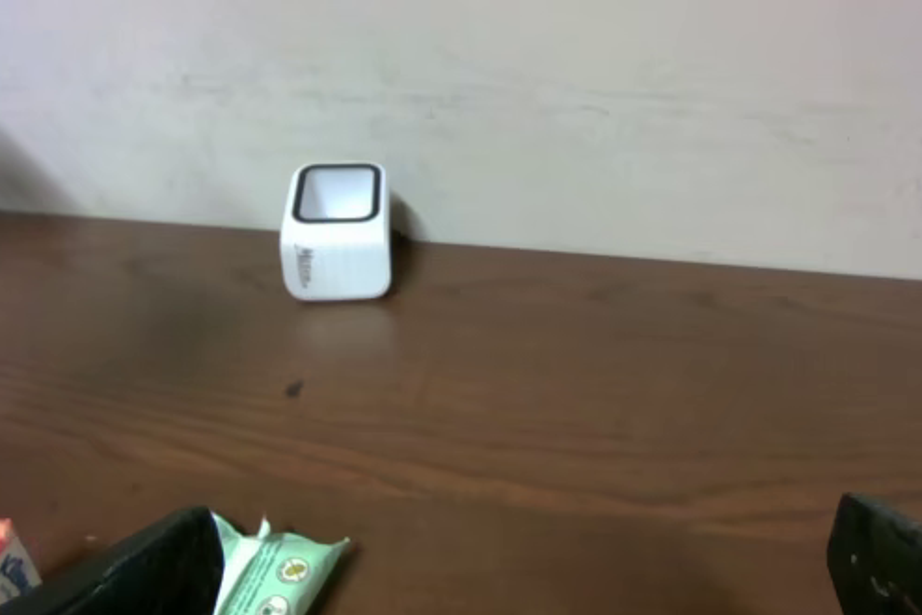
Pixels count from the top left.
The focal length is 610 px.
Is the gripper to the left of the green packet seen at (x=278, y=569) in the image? No
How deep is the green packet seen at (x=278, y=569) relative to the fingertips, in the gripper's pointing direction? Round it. Approx. 11 cm
